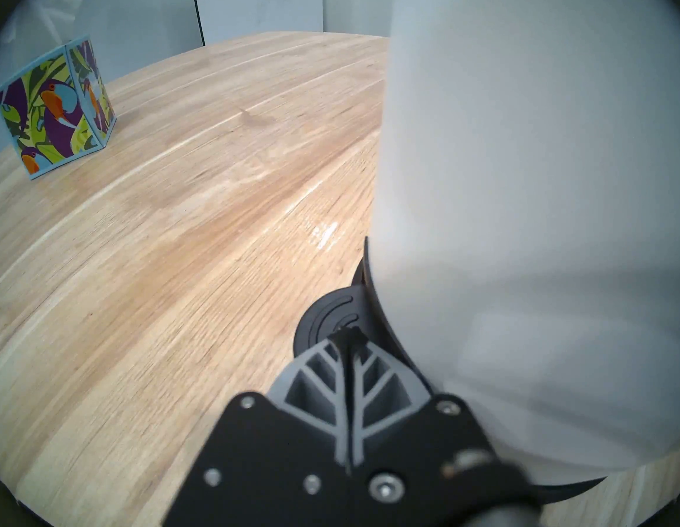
(1) If I'm looking through this camera, how far away is the spot at pixel (213, 223) in centimetres? Tell me briefly.
Solution: Somewhere near 20.3 centimeters.
(2) If I'm looking through this camera, how far away is the spot at pixel (266, 379) in centimetres? Tell me briefly.
Solution: Somewhere near 13.1 centimeters.
(3) If I'm looking through this camera, how far away is the spot at pixel (327, 316) in centimetres? Tell me briefly.
Solution: Somewhere near 12.5 centimeters.
(4) If I'm looking through this camera, how far away is the spot at pixel (524, 484) in centimetres? Tell me briefly.
Solution: Somewhere near 4.6 centimeters.
(5) If I'm looking through this camera, how far away is the spot at pixel (304, 498) in centimetres? Tell me briefly.
Solution: Somewhere near 4.7 centimeters.
(6) If I'm looking through this camera, how far away is the spot at pixel (325, 25) in centimetres? Tell me briefly.
Solution: Somewhere near 237.0 centimeters.
(7) Say whether the spot at pixel (224, 507) is located less than 10 centimeters from the camera that shot this.
Solution: Yes.
(8) Now find how far the spot at pixel (266, 379) is from the spot at pixel (213, 223). In centimetres, please. Answer in a sentence.
Solution: I'd say 12.4 centimeters.
